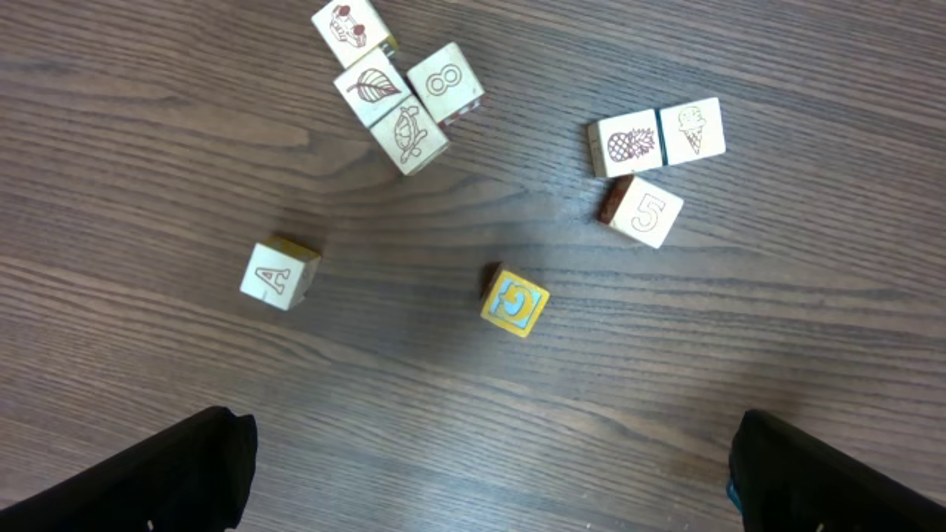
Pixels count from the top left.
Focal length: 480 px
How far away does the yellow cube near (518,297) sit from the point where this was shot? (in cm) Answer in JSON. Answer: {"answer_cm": 26.5}
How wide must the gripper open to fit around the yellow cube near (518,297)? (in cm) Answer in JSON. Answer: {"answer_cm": 3.1}
